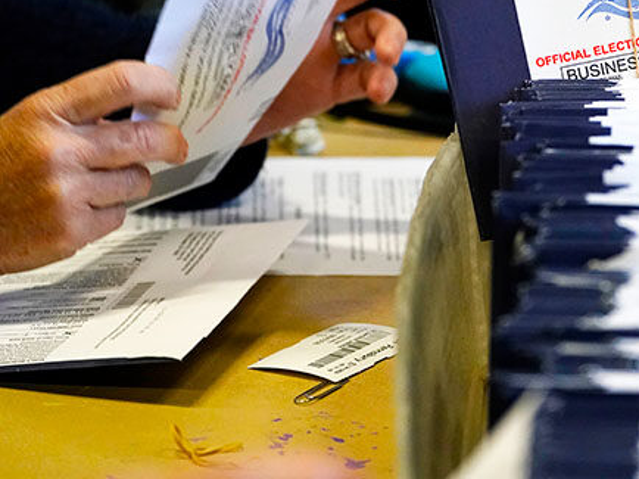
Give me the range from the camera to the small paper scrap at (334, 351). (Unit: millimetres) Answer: The small paper scrap at (334, 351) sits about 876 millimetres away.
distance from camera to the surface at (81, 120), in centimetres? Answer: Its depth is about 93.4 centimetres.
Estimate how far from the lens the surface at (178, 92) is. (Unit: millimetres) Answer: Maybe 938 millimetres.
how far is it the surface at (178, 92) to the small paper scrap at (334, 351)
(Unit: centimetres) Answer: Approximately 16.0 centimetres.
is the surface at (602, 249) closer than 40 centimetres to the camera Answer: no
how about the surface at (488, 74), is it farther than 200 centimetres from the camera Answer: no
